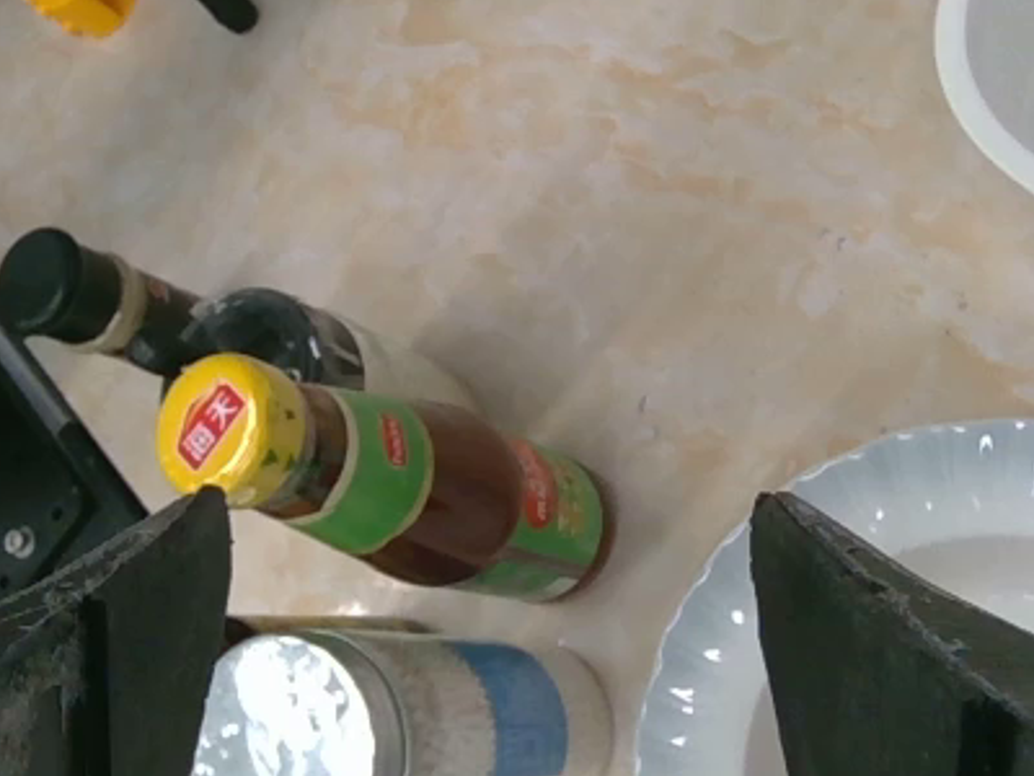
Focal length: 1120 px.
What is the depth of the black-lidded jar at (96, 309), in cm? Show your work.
Physical size ≈ 3.7 cm
Opposite edges: (84, 351), (112, 254)
Apparent size = √((112 - 84)² + (351 - 254)²) = 101 px
Distance = focal length × physical size / apparent size = 1120 × 3.7 / 101 = 41.0 cm
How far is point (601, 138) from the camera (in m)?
0.44
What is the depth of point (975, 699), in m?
0.08
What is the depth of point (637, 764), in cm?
33.3
